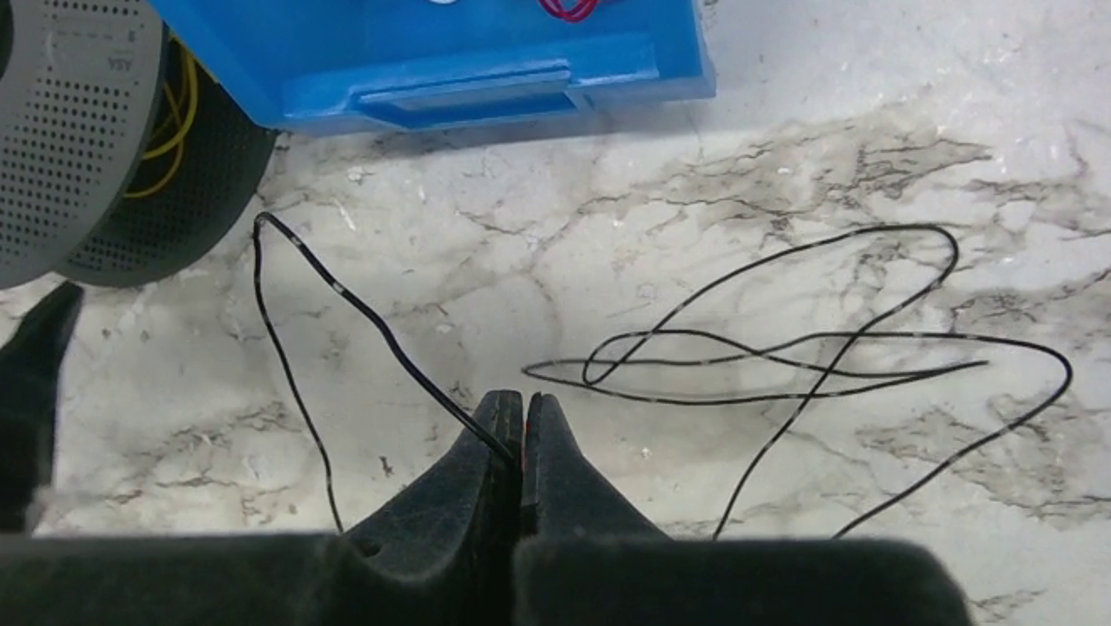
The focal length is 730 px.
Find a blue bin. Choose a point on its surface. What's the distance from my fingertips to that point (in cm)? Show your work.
Where the fingertips would meet: pixel (527, 410), depth ≈ 14.9 cm
Blue bin: pixel (333, 53), depth ≈ 27.0 cm
Ahead = object depth - fingertip depth = 27.0 - 14.9 = 12.1 cm
Right of the fingertips ≈ -7.6 cm
Down from the fingertips ≈ -11.7 cm
Straight-line distance = √(ahead² + right² + down²) = √(12.1² + (-7.6)² + (-11.7)²) = 18.5 cm
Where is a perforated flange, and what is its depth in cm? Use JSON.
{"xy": [37, 56], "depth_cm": 26.4}
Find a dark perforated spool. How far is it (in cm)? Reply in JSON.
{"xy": [160, 229], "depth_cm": 33.3}
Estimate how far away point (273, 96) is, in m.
0.240
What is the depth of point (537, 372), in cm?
28.3
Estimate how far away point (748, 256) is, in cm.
25.6
